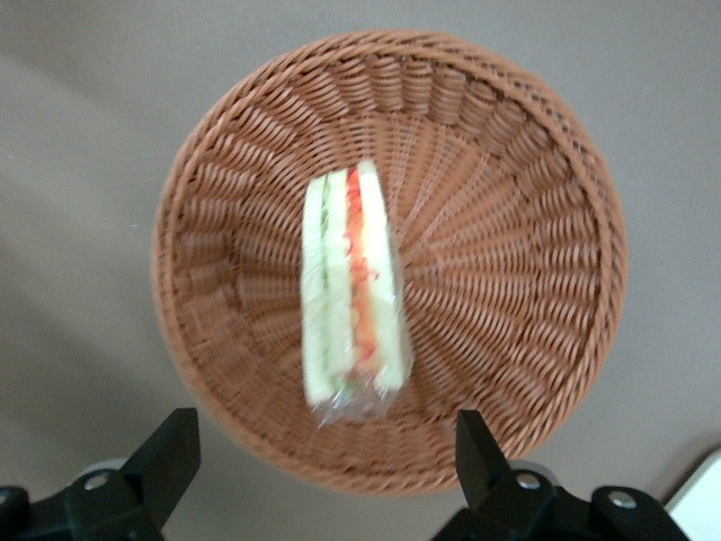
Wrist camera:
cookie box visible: false
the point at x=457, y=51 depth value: 24 cm
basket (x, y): x=507, y=225
